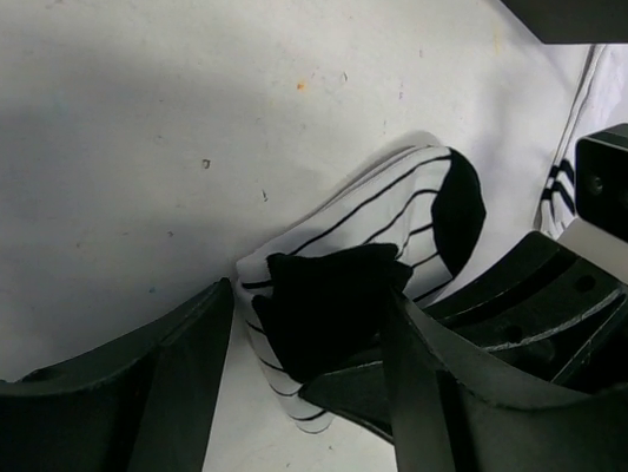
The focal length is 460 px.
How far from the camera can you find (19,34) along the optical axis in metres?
0.10

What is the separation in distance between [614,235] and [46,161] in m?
0.21

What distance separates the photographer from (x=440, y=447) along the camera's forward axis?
0.244 feet

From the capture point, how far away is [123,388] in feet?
0.24

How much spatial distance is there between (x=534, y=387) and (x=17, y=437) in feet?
0.23

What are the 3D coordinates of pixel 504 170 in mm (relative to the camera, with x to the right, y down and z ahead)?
(122, -42, 291)

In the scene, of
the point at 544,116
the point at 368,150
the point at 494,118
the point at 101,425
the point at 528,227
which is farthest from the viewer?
the point at 528,227

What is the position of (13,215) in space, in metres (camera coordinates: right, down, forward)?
(-0.068, -0.005, 0.104)

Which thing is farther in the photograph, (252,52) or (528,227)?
(528,227)

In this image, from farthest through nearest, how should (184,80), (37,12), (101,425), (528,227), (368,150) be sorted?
1. (528,227)
2. (368,150)
3. (184,80)
4. (37,12)
5. (101,425)

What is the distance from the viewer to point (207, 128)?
134 mm

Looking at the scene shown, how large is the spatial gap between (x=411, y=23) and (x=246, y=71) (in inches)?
3.40

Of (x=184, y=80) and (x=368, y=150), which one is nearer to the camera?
(x=184, y=80)

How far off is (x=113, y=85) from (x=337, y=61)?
0.265ft

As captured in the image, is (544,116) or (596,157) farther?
(544,116)

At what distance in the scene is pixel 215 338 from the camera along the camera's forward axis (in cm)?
13.3

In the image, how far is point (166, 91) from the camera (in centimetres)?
12.2

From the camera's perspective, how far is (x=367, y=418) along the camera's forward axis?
0.17m

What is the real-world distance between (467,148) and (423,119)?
0.05 m

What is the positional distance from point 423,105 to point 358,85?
0.05m

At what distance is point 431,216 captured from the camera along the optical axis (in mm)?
218

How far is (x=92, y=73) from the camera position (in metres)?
0.11

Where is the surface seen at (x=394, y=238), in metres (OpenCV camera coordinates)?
(0.036, 0.001, 0.208)
